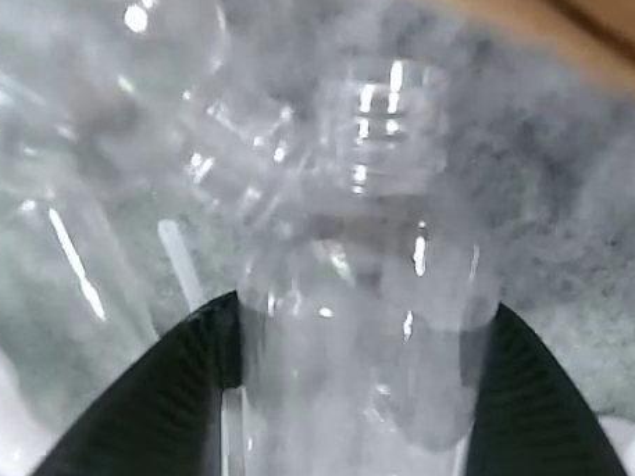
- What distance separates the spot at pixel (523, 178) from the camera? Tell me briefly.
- Close to 12.0 cm.
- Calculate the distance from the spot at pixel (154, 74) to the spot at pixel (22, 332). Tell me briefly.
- Roughly 7.4 cm in a straight line.
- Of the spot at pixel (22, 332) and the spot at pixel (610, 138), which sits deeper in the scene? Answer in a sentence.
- The more distant is the spot at pixel (22, 332).
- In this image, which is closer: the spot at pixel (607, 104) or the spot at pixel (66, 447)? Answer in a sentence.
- The spot at pixel (66, 447) is closer.
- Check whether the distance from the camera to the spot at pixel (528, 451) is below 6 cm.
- No
